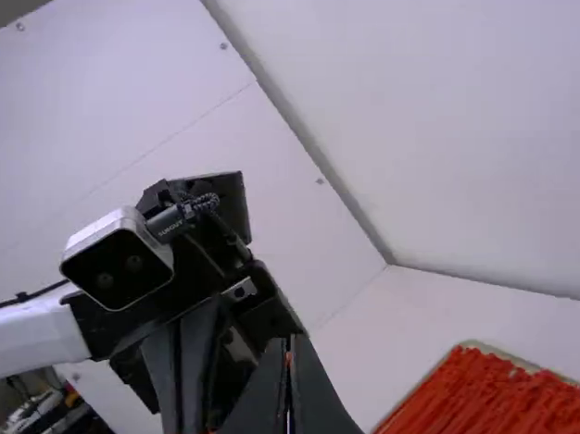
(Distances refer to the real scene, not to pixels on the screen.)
The estimated distance from the point at (269, 58) to the point at (60, 122) is 0.49 metres.
Looking through the camera, the point at (419, 186) is about 0.71 metres away.
distance from the point at (435, 148) to the point at (513, 41) is roughly 0.22 metres
Checking the point at (435, 148) against the point at (205, 396), the one with less depth is the point at (205, 396).
